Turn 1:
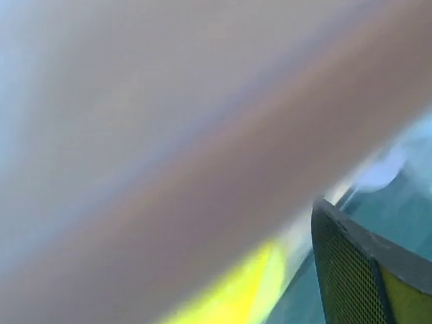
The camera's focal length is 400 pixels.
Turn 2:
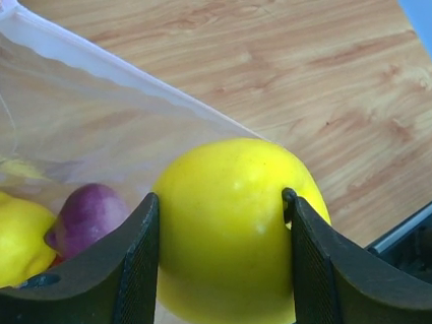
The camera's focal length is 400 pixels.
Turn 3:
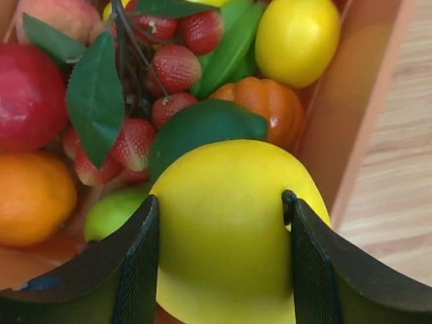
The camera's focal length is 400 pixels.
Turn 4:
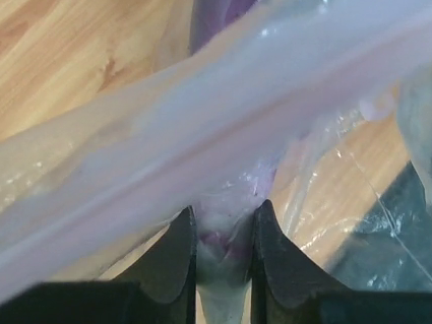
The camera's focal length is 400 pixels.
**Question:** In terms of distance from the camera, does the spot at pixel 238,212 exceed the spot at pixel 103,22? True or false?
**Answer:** False

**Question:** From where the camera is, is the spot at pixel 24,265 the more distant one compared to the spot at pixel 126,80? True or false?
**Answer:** False

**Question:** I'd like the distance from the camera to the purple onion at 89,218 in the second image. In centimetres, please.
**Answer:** 29.8 centimetres.

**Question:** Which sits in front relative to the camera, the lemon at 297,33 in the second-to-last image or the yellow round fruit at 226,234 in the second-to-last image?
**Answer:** Closer: the yellow round fruit

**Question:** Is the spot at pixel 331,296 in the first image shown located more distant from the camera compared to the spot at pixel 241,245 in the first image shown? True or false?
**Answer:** False

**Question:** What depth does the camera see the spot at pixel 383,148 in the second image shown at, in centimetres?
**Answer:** Maybe 56.8 centimetres.

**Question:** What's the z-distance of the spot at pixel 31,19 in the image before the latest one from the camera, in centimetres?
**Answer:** Maybe 26.0 centimetres.

